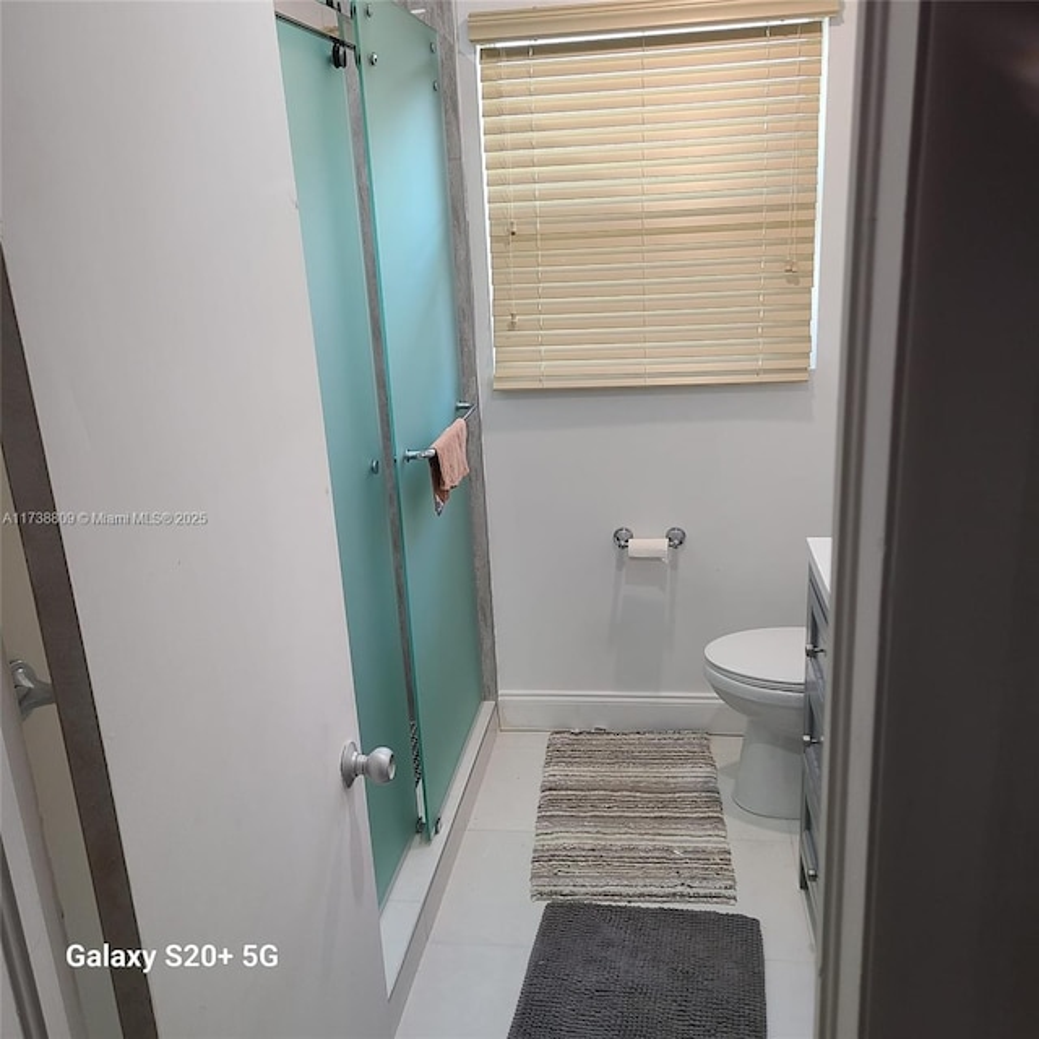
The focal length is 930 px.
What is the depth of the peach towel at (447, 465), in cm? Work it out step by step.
Endpoints: (463, 417), (439, 513)
Physical span ~ 25.4 cm
Span in pixels = sqrt((463 - 439)**2 + (513 - 417)**2) = 99 px
Distance from the camera = focal length * physical span / span in pixels = 930 * 25.4 / 99 = 238.6 cm
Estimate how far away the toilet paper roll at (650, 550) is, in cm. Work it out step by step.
Endpoints: (626, 549), (668, 549)
Physical span ~ 13.0 cm
Span in pixels = 668 - 626 = 42 px
Distance from the camera = focal length * physical span / span in pixels = 930 * 13.0 / 42 = 287.9 cm
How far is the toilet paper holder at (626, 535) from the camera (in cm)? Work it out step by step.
Endpoints: (612, 538), (686, 538)
Physical span ~ 23.1 cm
Span in pixels = 686 - 612 = 74 px
Distance from the camera = focal length * physical span / span in pixels = 930 * 23.1 / 74 = 290.3 cm
